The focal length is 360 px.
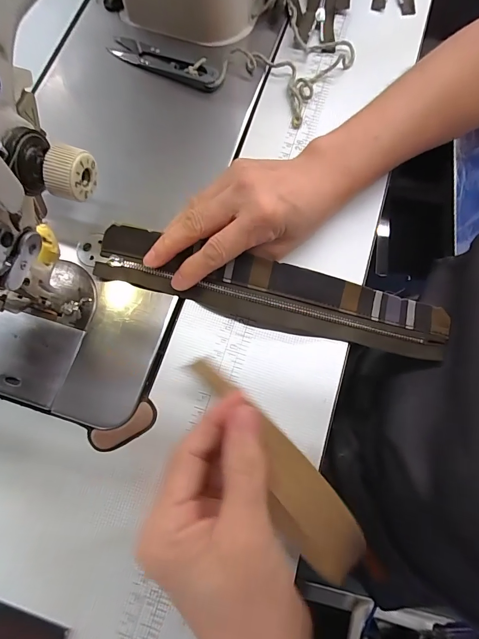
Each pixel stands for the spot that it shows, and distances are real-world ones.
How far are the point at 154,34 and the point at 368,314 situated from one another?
0.305 metres

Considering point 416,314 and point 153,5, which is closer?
point 416,314

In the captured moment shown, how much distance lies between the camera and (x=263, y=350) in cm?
25.0

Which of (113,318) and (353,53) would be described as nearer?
(113,318)

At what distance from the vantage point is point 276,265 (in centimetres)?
24.2

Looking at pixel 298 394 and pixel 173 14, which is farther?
pixel 173 14

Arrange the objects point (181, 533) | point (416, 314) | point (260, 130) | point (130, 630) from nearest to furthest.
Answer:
point (181, 533) → point (130, 630) → point (416, 314) → point (260, 130)

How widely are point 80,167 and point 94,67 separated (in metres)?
0.248

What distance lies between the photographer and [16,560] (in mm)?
211

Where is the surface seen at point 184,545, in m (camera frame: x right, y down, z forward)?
(-0.023, 0.093, 0.148)

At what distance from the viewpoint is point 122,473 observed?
0.737ft

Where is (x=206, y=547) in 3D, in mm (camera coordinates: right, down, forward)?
(-14, 94, 148)

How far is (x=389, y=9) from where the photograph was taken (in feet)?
1.091

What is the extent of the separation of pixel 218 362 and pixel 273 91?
0.774 ft

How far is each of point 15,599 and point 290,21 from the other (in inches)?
18.61

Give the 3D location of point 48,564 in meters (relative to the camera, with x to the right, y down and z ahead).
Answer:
(-0.113, 0.145, 0.212)

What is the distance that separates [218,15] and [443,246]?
3.884ft

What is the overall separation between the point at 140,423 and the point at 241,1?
1.149 feet

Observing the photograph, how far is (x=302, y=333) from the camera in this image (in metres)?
0.252

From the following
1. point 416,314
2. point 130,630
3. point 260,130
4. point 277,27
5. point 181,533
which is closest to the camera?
point 181,533

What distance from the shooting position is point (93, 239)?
0.268m

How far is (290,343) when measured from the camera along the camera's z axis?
251 millimetres

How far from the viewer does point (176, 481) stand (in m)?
0.162
